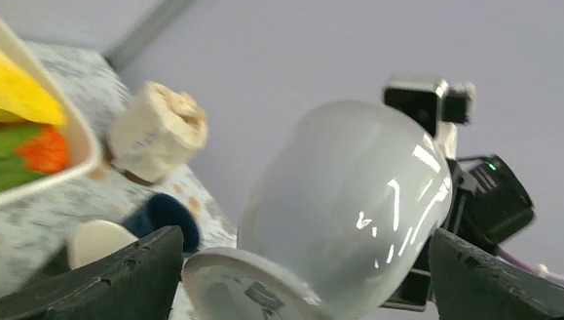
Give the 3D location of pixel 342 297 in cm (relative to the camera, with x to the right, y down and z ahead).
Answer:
(2.1, 4.6, 13.9)

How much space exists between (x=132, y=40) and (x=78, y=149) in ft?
1.46

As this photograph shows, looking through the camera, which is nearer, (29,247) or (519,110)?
(29,247)

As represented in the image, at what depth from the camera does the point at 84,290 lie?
0.09 metres

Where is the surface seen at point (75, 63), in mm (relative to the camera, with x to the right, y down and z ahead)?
(-348, -162, 739)

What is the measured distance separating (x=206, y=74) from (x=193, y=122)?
22.9 cm

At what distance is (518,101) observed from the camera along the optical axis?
0.73 m

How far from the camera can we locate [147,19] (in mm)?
853

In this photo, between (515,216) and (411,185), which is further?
(515,216)

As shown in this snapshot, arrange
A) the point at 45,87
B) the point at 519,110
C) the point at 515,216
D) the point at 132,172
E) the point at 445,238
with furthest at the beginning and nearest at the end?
the point at 519,110 > the point at 132,172 > the point at 45,87 > the point at 515,216 > the point at 445,238

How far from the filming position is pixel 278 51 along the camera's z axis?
32.25 inches

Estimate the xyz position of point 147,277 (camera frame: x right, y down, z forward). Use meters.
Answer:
(-0.038, 0.033, 0.119)

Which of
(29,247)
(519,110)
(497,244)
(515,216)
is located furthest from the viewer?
(519,110)

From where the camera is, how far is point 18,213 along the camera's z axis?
454 mm

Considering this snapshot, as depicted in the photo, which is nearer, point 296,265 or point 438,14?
point 296,265

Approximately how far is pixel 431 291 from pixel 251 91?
0.64 metres

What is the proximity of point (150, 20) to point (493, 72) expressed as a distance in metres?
0.66

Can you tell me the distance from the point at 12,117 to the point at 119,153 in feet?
0.65

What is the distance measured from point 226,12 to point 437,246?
781 mm

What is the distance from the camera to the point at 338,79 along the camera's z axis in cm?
80.0

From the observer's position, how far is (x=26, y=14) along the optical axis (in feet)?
2.08

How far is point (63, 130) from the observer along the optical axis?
0.50m

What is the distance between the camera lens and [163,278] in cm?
13.1
